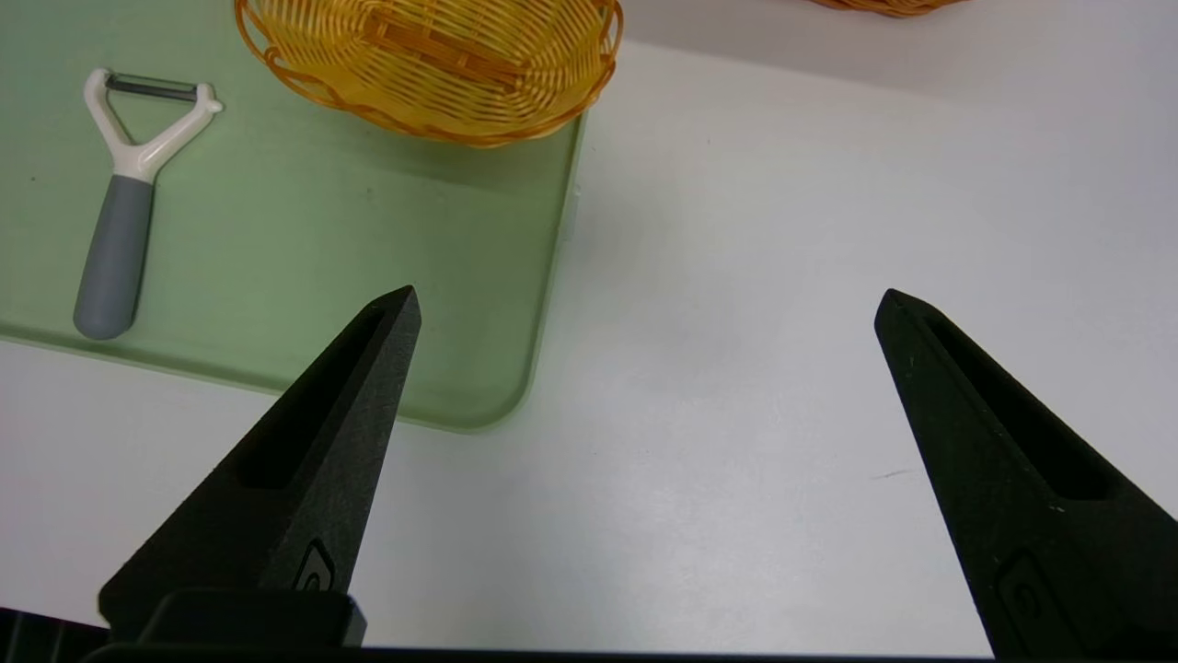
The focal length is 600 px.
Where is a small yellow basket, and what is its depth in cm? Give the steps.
Pixel: (432, 65)
Edges: (273, 74), (612, 74)
Span in pixels = 612 - 273 = 339 px
Real span ≈ 15.9 cm
Depth = focal length × real span / span in pixels = 600 × 15.9 / 339 = 28.1 cm
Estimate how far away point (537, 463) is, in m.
0.32
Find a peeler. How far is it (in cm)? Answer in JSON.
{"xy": [121, 222], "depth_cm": 30.8}
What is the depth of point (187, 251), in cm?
32.5
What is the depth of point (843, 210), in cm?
32.5
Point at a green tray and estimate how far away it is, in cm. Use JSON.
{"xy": [367, 277], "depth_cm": 32.4}
